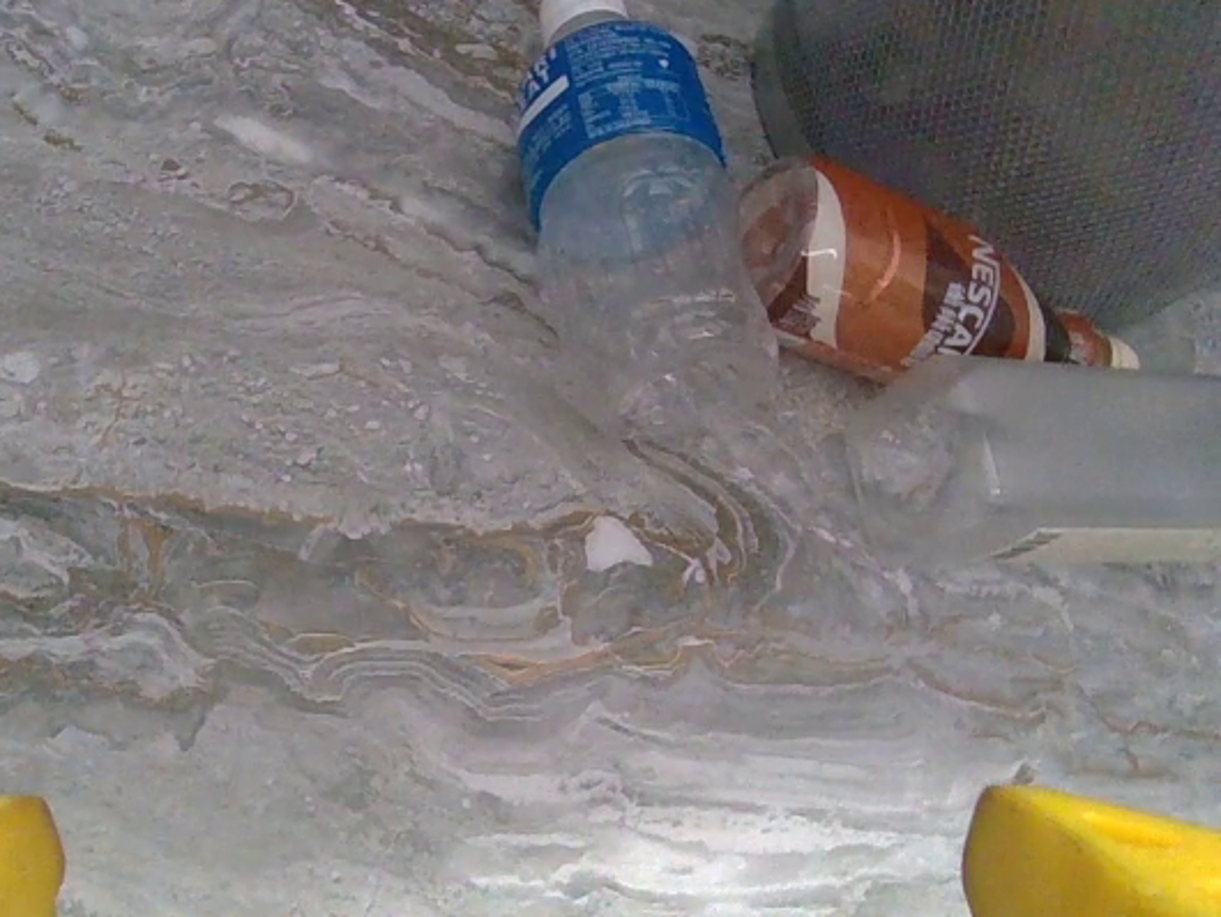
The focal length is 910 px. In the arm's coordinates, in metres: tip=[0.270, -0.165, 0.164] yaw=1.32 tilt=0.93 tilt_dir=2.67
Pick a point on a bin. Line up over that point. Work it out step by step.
Bin: at (1040, 111)
Spot straight below the gripper: (339, 897)
Gap right in the picture ≈ 0.196 m
Gap up in the picture ≈ 0.232 m
Picture right, in the arm's axes = (cos(yaw), sin(yaw)) = (cos(1.32), sin(1.32)) = (0.248, 0.969)
Picture up, in the arm's axes = (-sin(yaw), cos(yaw)) = (-0.969, 0.248)
Move = gap right × picture right + gap up × picture up = 0.196 × (0.248, 0.969) + 0.232 × (-0.969, 0.248) = (-0.176, 0.247) m
New position = tip + move = (0.270, -0.165) + (-0.176, 0.247) = (0.094, 0.082) m
Distance to move = √((-0.176)² + 0.247²) = 0.303 m
Already lined up (within 0.02 m)? 0.303 ≥ 0.02, so no
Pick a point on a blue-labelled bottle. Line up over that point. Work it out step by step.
Blue-labelled bottle: at (636, 178)
Spot straight below the gripper: (339, 897)
Gap right in the picture ≈ 0.064 m
Gap up in the picture ≈ 0.191 m
Picture right, in the arm's axes = (cos(yaw), sin(yaw)) = (cos(1.32), sin(1.32)) = (0.248, 0.969)
Picture up, in the arm's axes = (-sin(yaw), cos(yaw)) = (-0.969, 0.248)
Move = gap right × picture right + gap up × picture up = 0.064 × (0.248, 0.969) + 0.191 × (-0.969, 0.248) = (-0.169, 0.109) m
New position = tip + move = (0.270, -0.165) + (-0.169, 0.109) = (0.101, -0.056) m
Distance to move = √((-0.169)² + 0.109²) = 0.201 m
Already lined up (within 0.02 m)? 0.201 ≥ 0.02, so no
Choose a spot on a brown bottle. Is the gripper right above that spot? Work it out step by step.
Brown bottle: at (888, 284)
Spot straight below the gripper: (339, 897)
Gap right in the picture ≈ 0.148 m
Gap up in the picture ≈ 0.174 m
Picture right, in the arm's axes = (cos(yaw), sin(yaw)) = (cos(1.32), sin(1.32)) = (0.248, 0.969)
Picture up, in the arm's axes = (-sin(yaw), cos(yaw)) = (-0.969, 0.248)
Move = gap right × picture right + gap up × picture up = 0.148 × (0.248, 0.969) + 0.174 × (-0.969, 0.248) = (-0.132, 0.187) m
New position = tip + move = (0.270, -0.165) + (-0.132, 0.187) = (0.138, 0.022) m
Distance to move = √((-0.132)² + 0.187²) = 0.229 m
Lined up (within 0.02 m)? 0.229 ≥ 0.02, so no
